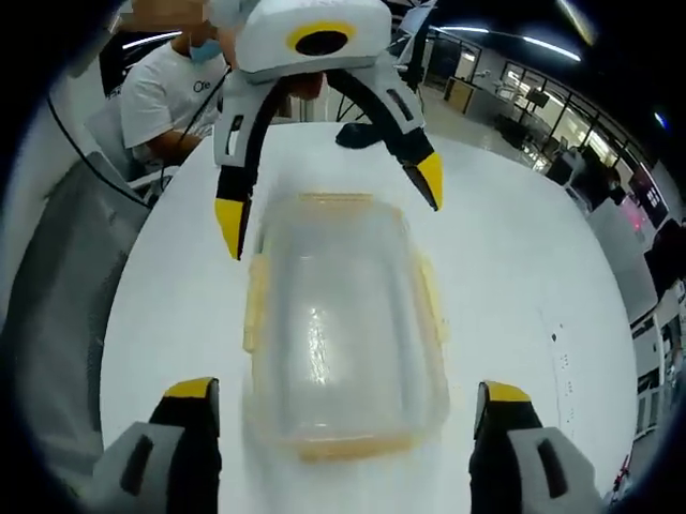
Prompt: Is point (430, 251) nearer than 0.11 metres to the camera or not? (Y/N)
Response: N.

Prompt: distance from camera to the container at (338, 311)?
Response: 0.202 metres.

Prompt: point (392, 320) or point (473, 135) nearer to camera
Response: Point (392, 320).

Prompt: Looking at this photo, is point (226, 331) or point (517, 155) farther from where the picture was taken?
Response: Point (517, 155).

